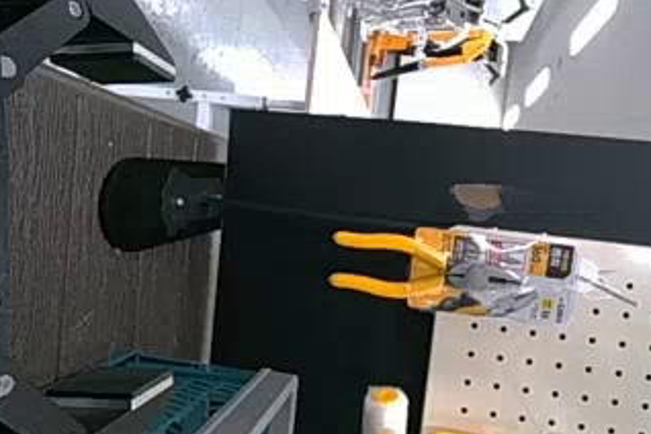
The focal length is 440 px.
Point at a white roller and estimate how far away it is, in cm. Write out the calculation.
Pixel: (385, 402)
Edge pixels: (363, 411), (406, 413)
Apparent span = √((406 - 363)² + (413 - 411)²) = 43 px
Actual span ≈ 4.1 cm
Distance = focal length · actual span / apparent span = 440 · 4.1 / 43 = 42.0 cm
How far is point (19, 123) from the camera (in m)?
0.286
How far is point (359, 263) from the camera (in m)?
0.505
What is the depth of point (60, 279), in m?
0.332
